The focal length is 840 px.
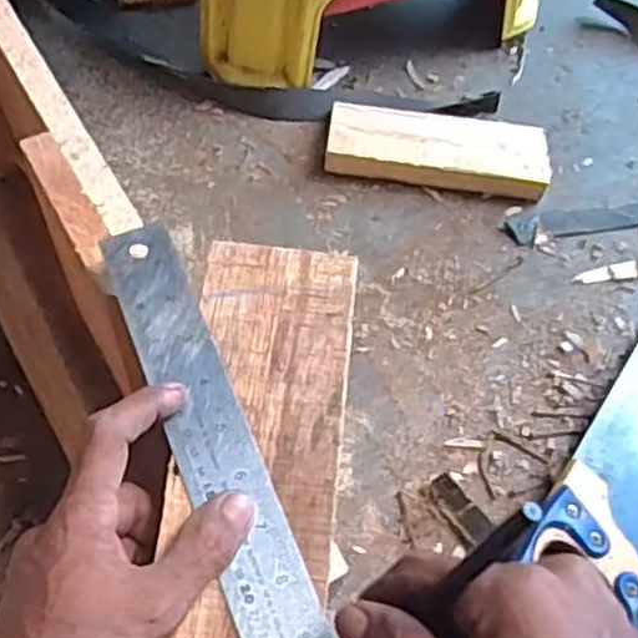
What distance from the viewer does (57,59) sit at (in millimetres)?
834

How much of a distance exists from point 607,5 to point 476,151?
10.38 inches

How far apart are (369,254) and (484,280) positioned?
105 millimetres

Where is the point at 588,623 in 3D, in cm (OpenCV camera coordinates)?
(8.6, 9.7, 26.3)

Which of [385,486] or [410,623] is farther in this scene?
[385,486]

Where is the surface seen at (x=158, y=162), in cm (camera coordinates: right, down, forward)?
(-14.9, -14.5, 79.0)

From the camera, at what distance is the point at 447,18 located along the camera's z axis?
0.889 m

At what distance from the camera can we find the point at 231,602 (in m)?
0.353

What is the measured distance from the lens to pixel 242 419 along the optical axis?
394 mm

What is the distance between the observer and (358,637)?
296 millimetres

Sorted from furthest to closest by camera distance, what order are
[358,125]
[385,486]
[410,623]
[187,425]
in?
1. [358,125]
2. [385,486]
3. [187,425]
4. [410,623]

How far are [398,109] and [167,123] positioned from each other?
8.72 inches

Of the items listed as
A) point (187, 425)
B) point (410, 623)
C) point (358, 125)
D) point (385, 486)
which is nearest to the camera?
point (410, 623)

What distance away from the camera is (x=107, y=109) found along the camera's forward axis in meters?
0.813

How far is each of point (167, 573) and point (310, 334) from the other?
0.139 meters

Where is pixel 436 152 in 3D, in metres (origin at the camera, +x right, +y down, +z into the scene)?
(0.108, -0.151, 0.771)

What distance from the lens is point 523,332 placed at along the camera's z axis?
0.725m

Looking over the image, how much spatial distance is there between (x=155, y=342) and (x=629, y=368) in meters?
0.444

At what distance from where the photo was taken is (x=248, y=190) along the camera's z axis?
2.557 feet

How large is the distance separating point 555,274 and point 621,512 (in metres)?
0.224

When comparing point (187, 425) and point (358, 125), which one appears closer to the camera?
point (187, 425)

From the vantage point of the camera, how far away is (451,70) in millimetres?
865
